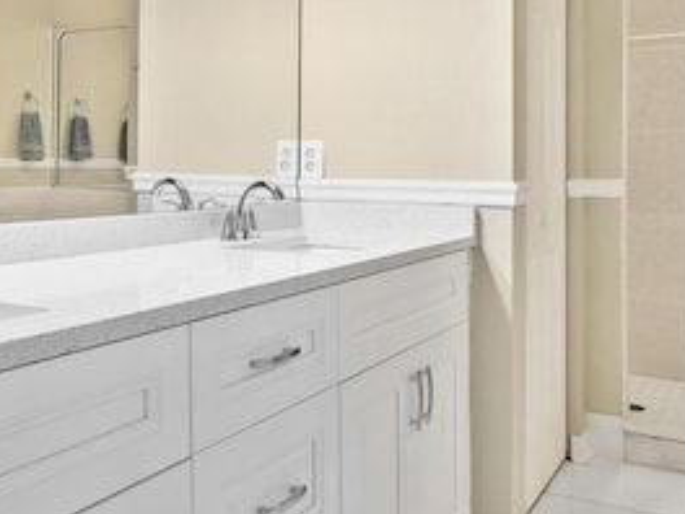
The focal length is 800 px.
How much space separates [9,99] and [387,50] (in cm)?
113

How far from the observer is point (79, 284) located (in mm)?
1300

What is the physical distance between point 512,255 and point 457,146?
0.33m

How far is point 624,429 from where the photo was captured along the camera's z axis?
311 cm

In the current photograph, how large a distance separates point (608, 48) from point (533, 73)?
74 cm

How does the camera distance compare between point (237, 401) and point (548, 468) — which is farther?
point (548, 468)

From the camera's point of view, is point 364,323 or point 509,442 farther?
point 509,442

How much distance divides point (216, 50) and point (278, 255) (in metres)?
0.74

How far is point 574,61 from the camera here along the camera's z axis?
2.94 meters

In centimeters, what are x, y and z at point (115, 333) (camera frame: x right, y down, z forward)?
(-28, 9, 98)

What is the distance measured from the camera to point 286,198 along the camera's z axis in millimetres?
2410

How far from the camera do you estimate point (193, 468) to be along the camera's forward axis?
1.13m

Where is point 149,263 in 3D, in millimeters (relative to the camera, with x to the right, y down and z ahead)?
(-405, 11, 1640)

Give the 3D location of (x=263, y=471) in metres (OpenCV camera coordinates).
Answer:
(-0.13, 0.33, 1.30)

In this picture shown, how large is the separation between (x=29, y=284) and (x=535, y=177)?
5.41 feet

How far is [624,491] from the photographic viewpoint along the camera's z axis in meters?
2.82

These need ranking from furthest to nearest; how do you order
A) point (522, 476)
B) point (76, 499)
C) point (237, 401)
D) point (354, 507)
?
point (522, 476), point (354, 507), point (237, 401), point (76, 499)

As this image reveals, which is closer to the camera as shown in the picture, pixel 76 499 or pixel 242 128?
pixel 76 499

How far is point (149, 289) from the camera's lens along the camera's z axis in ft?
3.92

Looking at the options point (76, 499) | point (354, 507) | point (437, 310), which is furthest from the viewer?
point (437, 310)

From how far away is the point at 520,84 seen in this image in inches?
86.4

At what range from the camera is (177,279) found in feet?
4.39

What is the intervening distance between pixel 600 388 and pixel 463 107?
4.60 feet
